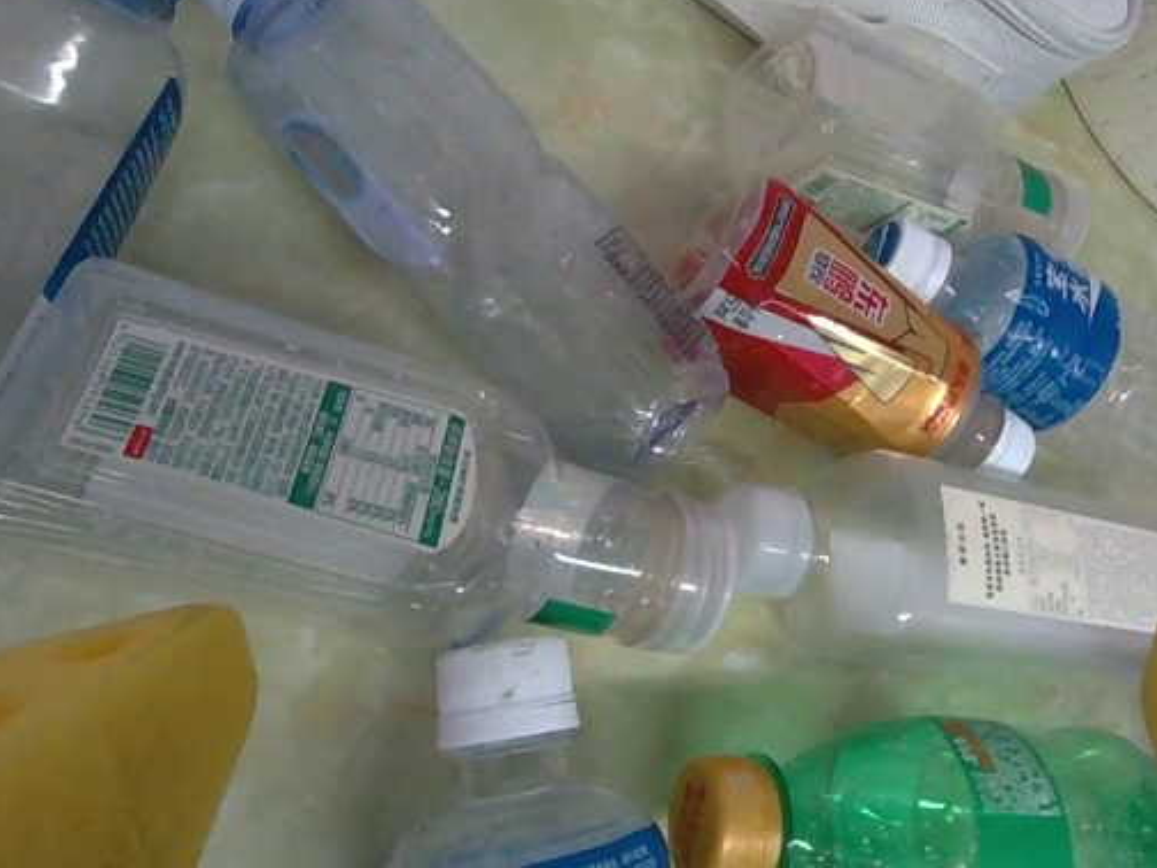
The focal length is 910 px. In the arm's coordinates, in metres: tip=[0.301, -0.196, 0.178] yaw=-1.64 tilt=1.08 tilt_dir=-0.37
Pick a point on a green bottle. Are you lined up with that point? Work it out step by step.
Green bottle: pixel (988, 802)
Spot straight below the gripper: (378, 706)
Error right in the picture ≈ 0.139 m
Error up in the picture ≈ -0.018 m
Picture right, in the arm's axes = (cos(yaw), sin(yaw)) = (cos(-1.64), sin(-1.64)) = (-0.069, -0.998)
Picture up, in the arm's axes = (-sin(yaw), cos(yaw)) = (0.998, -0.069)
Move = error right × picture right + error up × picture up = 0.139 × (-0.069, -0.998) + (-0.018) × (0.998, -0.069) = (-0.028, -0.137) m
Target = tip + move = (0.301, -0.196) + (-0.028, -0.137) = (0.273, -0.333) m
Length of the move = √((-0.028)² + (-0.137)²) = 0.140 m
Lined up (within 0.02 m)? 0.140 ≥ 0.02, so no
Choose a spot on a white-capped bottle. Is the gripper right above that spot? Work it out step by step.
White-capped bottle: pixel (503, 699)
Spot straight below the gripper: (378, 706)
Error right in the picture ≈ 0.017 m
Error up in the picture ≈ -0.001 m
Picture right, in the arm's axes = (cos(yaw), sin(yaw)) = (cos(-1.64), sin(-1.64)) = (-0.069, -0.998)
Picture up, in the arm's axes = (-sin(yaw), cos(yaw)) = (0.998, -0.069)
Move = error right × picture right + error up × picture up = 0.017 × (-0.069, -0.998) + (-0.001) × (0.998, -0.069) = (-0.002, -0.017) m
Target = tip + move = (0.301, -0.196) + (-0.002, -0.017) = (0.299, -0.213) m
Length of the move = √((-0.002)² + (-0.017)²) = 0.017 m
Lined up (within 0.02 m)? 0.017 < 0.02, so yes
